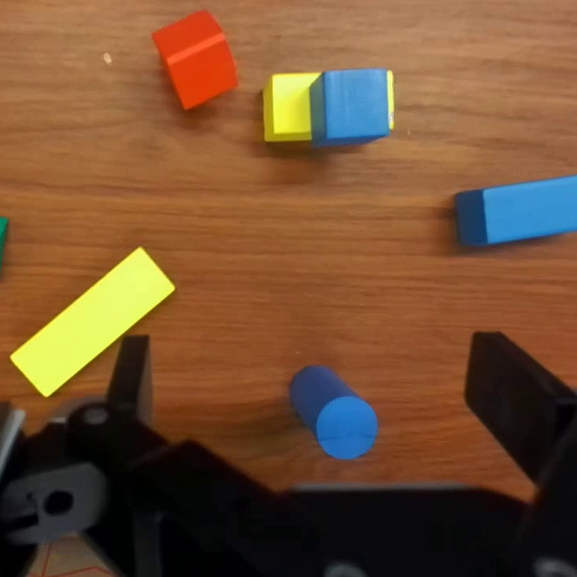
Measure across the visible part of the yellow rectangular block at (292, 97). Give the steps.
True size ~ 3.3 cm
Edge pixels: (292, 73), (292, 141)
Size in pixels = 141 - 73 = 68 px
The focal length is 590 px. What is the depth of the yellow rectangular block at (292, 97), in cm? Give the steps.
Distance = focal length * true size / size in pixels = 590 * 3.3 / 68 = 28.6 cm
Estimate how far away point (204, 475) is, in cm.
9.2
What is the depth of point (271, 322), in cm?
33.6
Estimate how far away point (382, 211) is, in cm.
33.2
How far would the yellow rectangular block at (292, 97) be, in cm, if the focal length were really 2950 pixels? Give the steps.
Distance = focal length * true size / size in pixels = 2950 * 3.3 / 68 = 143.2 cm
